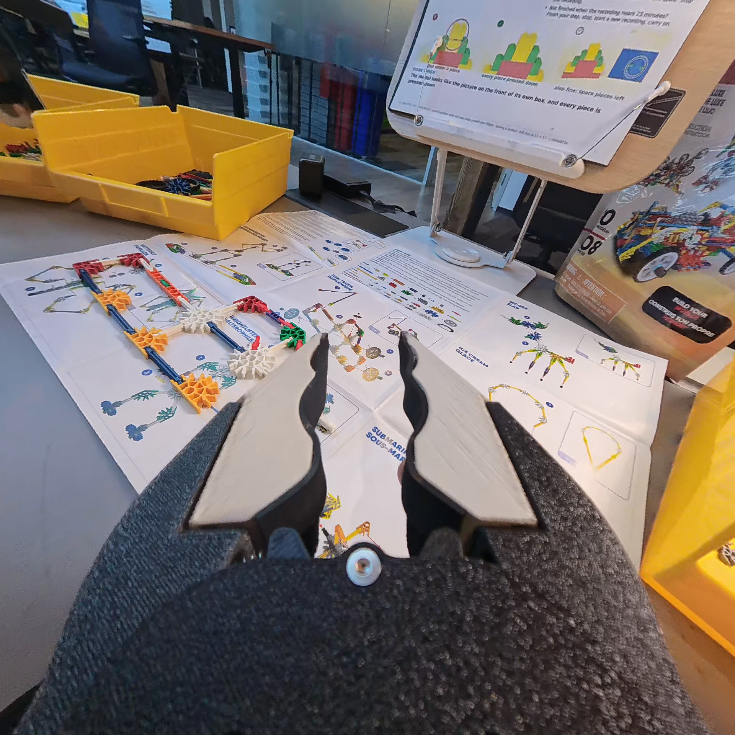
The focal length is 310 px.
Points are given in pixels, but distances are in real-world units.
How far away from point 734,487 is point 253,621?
0.738 ft

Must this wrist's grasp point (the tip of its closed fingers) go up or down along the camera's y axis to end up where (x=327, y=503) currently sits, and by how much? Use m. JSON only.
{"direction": "down", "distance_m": 0.097}

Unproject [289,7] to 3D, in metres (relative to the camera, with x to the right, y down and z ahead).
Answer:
(-1.012, -4.699, 4.025)

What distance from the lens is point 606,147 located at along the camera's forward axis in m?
0.316

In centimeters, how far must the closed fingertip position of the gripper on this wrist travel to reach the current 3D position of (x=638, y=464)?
24.8

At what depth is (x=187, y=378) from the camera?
0.235 meters

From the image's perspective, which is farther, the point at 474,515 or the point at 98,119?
the point at 98,119

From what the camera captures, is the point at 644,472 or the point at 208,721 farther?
the point at 644,472

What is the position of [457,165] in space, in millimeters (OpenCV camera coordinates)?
(1197, -2693, 4112)

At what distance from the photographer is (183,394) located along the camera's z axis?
22.2 centimetres

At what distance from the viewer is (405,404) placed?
12.1cm

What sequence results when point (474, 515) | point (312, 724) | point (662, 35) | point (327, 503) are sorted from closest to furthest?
1. point (312, 724)
2. point (474, 515)
3. point (327, 503)
4. point (662, 35)

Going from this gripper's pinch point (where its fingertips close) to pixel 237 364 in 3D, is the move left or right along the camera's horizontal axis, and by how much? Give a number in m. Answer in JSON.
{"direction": "left", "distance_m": 0.107}

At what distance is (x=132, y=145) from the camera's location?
0.472m

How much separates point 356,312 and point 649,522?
293mm

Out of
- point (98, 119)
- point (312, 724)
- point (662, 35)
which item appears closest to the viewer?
point (312, 724)

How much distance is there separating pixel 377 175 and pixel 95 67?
9.028ft

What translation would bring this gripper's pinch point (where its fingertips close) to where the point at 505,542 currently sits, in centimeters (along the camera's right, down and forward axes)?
(2.6, 4.8, -9.4)

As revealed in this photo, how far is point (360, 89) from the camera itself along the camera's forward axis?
13.197 ft

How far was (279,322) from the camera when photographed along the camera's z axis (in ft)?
0.999

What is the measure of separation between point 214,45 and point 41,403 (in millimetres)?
3807

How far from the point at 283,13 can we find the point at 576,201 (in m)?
4.968

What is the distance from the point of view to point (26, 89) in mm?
419

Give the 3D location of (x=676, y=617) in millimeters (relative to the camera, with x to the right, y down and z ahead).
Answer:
(171, 138, 170)

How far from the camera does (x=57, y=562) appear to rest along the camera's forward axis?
14.8 centimetres

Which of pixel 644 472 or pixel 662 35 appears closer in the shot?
pixel 644 472

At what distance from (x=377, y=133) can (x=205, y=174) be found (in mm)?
4741
